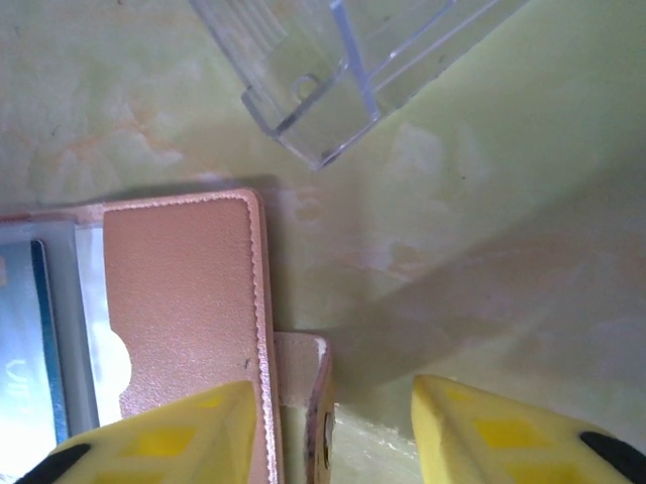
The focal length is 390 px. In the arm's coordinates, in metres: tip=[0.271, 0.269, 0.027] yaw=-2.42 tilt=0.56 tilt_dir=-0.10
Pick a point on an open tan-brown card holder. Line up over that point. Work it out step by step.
Open tan-brown card holder: at (182, 303)
Where the gripper would land: (354, 375)
Error right in the image ≈ -0.050 m
Error up in the image ≈ 0.019 m
Image right, in the arm's axes = (cos(yaw), sin(yaw)) = (cos(-2.42), sin(-2.42)) = (-0.751, -0.661)
Image up, in the arm's axes = (-sin(yaw), cos(yaw)) = (0.661, -0.751)
Move = error right * image right + error up * image up = -0.050 * (-0.751, -0.661) + 0.019 * (0.661, -0.751) = (0.050, 0.019) m
Goal = tip + move = (0.271, 0.269) + (0.050, 0.019) = (0.321, 0.288) m
Distance to move = sqrt(0.050^2 + 0.019^2) = 0.053 m
Lined up before moving (within 0.02 m)? 0.053 >= 0.02, so no
